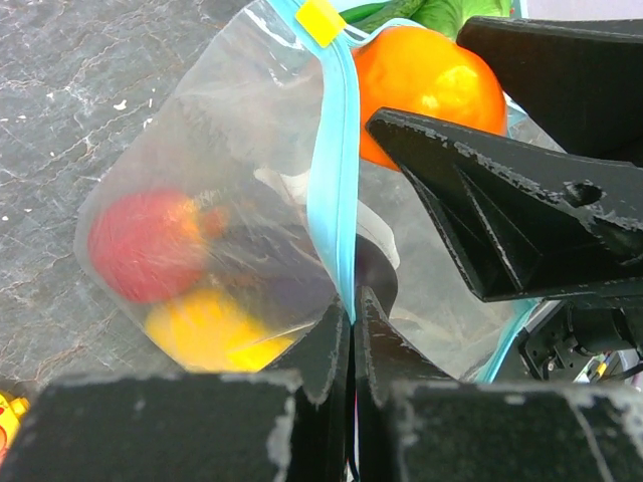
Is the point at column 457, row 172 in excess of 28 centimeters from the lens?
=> no
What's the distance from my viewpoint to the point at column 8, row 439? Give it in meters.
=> 0.247 meters
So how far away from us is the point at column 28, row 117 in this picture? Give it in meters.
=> 0.331 meters
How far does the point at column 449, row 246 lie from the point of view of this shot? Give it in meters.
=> 0.161 meters
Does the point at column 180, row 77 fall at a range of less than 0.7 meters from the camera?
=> yes
